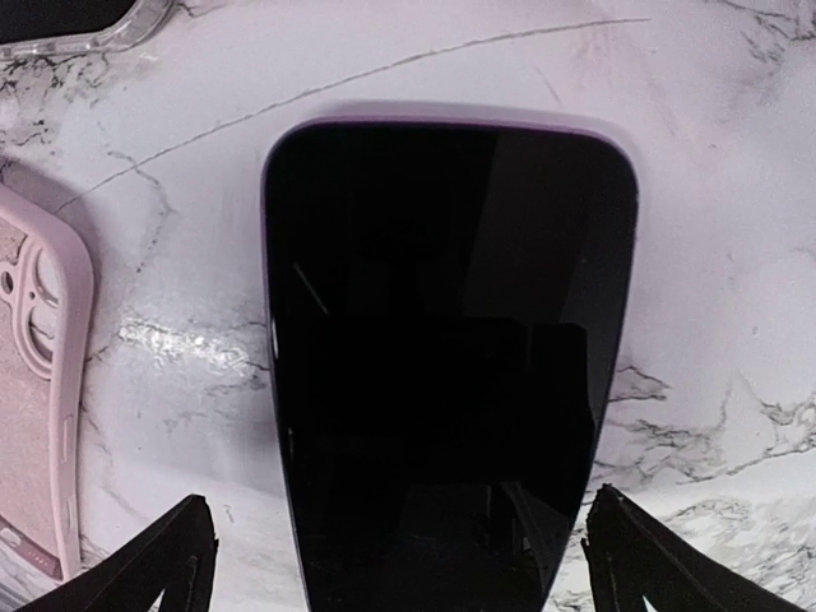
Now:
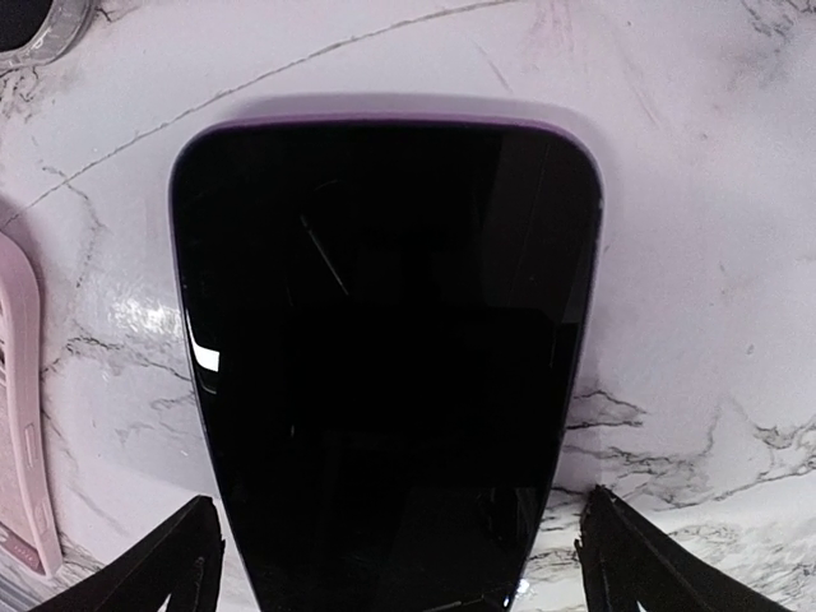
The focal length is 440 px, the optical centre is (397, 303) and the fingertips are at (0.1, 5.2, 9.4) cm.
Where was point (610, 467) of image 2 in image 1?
[638, 439]
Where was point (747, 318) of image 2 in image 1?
[752, 301]
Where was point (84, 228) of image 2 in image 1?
[152, 213]
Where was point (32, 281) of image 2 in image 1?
[88, 266]
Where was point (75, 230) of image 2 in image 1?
[142, 214]
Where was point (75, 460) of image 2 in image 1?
[111, 455]
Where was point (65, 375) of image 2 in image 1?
[112, 364]
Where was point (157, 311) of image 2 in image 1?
[226, 295]
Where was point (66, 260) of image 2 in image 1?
[128, 245]
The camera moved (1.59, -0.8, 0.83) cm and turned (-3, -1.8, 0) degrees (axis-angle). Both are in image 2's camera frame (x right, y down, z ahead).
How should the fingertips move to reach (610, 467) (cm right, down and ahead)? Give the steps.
In image 1: (638, 439)
Lens distortion: significant, but it mostly cancels in the depth
Without the rotation = (638, 439) rotated by (3, 1.8, 0) degrees = (653, 416)
Shift in y = 416 - 467 = -51 px
Pixels from centre = 416 - 303 = 113 px
Depth = (focal length × move down - pixels from centre × move ahead) / shift = (440 × (-0.8) - 113 × 0.83) / (-51) = (-352 - 93.79) / (-51) = -445.79 / (-51) = 8.7 cm
Right of the camera ≈ 4.8 cm
Down from the camera ≈ 3.7 cm
Offset = (right, down, depth) - fingertips = (4.8, 3.7, 8.7) - (0.1, 5.2, 9.4) = (4.7, -1.5, -0.7) cm
If I closed now, would that point be between the fingertips? maybe
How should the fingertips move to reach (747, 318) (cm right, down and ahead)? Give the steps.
In image 1: (752, 301)
Lens distortion: too large to triangulate
Estimated depth ≈ 7.5 cm
Right of the camera ≈ 7.6 cm
Down from the camera ≈ 0.3 cm
Offset = (right, down, depth) - fingertips = (7.6, 0.3, 7.5) - (0.1, 5.2, 9.4) = (7.5, -4.9, -1.9) cm
If I closed now, would that point be between the fingertips? no
